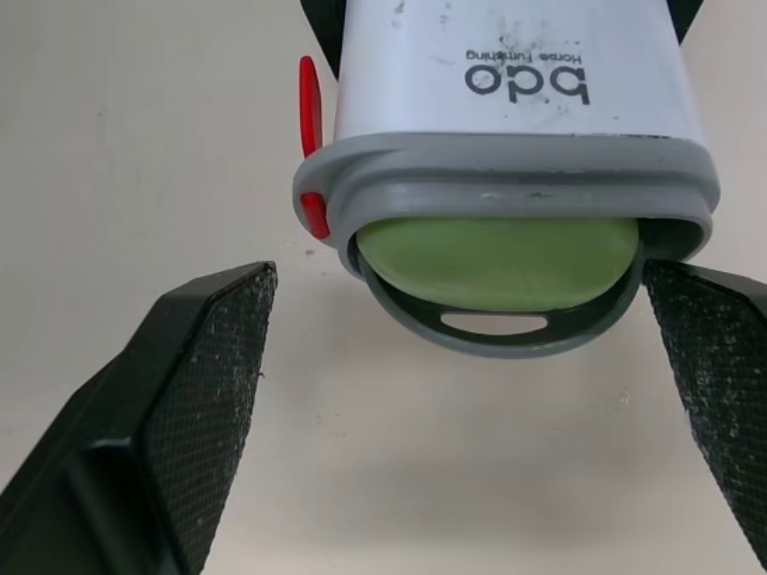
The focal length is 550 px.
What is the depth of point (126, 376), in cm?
6.2
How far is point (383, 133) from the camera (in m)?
0.082
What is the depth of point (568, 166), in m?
0.079
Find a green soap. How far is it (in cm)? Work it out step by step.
Pixel: (498, 265)
Opposite edges: (372, 266), (628, 266)
Size in pixels = 628 - 372 = 256 px
True size ≈ 4.1 cm
Depth = focal length × true size / size in pixels = 550 × 4.1 / 256 = 8.8 cm
